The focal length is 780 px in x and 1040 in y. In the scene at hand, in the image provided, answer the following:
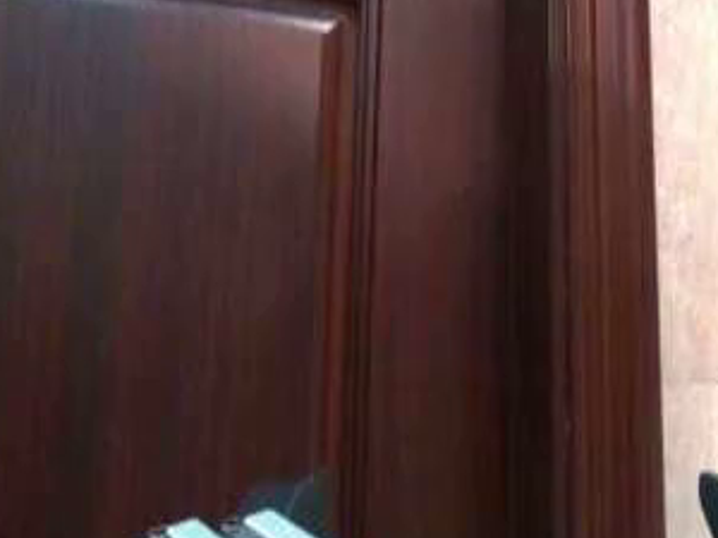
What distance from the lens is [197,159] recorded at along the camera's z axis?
24.50 inches

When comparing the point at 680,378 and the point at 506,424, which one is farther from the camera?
the point at 506,424

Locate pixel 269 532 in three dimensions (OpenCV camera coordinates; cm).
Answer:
(-1.6, 3.7, 15.2)

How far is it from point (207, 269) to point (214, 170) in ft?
0.189

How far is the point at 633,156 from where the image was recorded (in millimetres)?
540

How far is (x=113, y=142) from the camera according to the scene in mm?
616

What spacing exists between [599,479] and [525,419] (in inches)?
3.16

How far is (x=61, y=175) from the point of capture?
608mm

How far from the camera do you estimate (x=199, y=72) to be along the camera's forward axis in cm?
63.1

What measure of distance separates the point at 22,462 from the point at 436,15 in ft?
1.327

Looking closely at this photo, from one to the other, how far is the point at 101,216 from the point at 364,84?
214 millimetres

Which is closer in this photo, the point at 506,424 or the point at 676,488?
the point at 676,488

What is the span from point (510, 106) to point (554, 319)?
16.6cm

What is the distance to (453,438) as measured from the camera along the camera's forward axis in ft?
2.015

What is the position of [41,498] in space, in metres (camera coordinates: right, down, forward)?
(-0.215, 0.118, 0.579)

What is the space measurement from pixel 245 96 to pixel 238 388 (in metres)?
0.172

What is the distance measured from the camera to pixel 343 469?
60.1 cm

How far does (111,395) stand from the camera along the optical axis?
0.593 m

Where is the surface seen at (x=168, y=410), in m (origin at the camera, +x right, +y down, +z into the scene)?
(-0.135, 0.076, 0.596)

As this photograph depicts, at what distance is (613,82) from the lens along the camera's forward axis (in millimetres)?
549

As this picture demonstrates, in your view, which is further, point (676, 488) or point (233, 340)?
point (233, 340)
